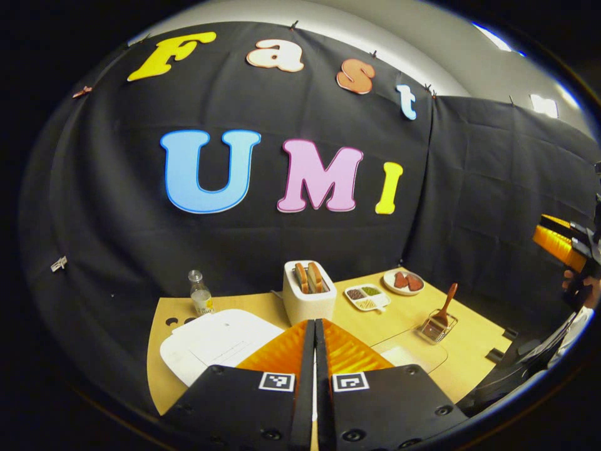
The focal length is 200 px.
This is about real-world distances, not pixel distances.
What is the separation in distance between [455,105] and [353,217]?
1.18m

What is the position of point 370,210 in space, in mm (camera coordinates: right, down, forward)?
(332, -80, 901)

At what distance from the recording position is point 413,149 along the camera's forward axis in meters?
0.93

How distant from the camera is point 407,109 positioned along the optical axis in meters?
0.79

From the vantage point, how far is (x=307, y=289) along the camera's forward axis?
50.9 centimetres

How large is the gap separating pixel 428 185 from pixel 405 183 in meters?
0.21

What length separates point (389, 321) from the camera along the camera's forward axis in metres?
0.56

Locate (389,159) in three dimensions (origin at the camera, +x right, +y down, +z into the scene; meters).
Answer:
(0.433, -0.373, 0.865)

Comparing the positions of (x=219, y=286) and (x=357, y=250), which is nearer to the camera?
(x=219, y=286)

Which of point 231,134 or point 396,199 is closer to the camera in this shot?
point 231,134

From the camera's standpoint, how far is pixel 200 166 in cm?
55.0

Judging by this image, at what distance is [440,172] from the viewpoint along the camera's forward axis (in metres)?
0.97

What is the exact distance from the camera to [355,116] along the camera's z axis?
71.6 cm

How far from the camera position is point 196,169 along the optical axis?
0.55m

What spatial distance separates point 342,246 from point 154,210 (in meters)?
0.78

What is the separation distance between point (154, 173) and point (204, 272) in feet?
1.39

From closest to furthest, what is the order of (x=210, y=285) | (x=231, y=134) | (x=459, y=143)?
(x=231, y=134)
(x=210, y=285)
(x=459, y=143)

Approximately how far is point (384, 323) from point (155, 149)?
0.98 meters

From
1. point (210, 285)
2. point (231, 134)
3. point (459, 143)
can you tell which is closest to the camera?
point (231, 134)

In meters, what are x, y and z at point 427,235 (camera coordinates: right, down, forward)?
(0.797, 0.070, 1.073)

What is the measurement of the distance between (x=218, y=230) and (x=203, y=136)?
1.178 feet

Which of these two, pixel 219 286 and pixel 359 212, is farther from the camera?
pixel 359 212

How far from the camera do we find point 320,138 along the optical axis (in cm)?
68.9
